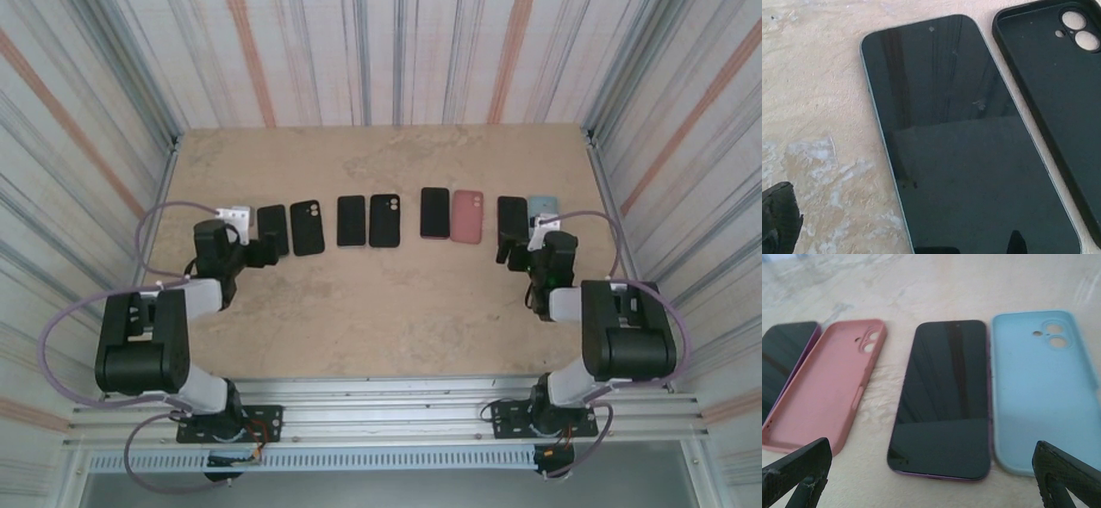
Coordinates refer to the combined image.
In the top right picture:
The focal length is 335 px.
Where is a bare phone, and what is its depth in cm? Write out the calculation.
Pixel: (964, 150)
Edges: (892, 176), (1032, 138)
Apparent span = sqrt((1032 - 892)^2 + (176 - 138)^2) = 145 px
Real span ≈ 7.0 cm
Depth = focal length * real span / apparent span = 335 * 7.0 / 145 = 16.2 cm
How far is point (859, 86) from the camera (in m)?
0.186
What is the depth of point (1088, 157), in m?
0.171
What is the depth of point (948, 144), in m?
0.162
